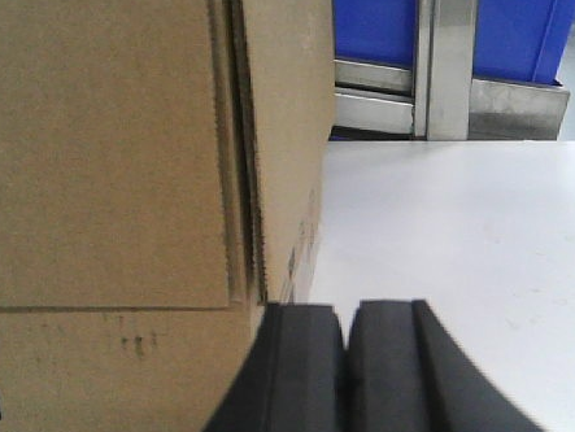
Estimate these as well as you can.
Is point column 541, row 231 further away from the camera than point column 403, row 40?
no
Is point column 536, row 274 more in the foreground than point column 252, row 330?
no
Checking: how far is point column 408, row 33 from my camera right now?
72.4 cm
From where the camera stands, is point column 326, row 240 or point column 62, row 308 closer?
point column 62, row 308
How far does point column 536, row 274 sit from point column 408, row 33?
35.9 cm
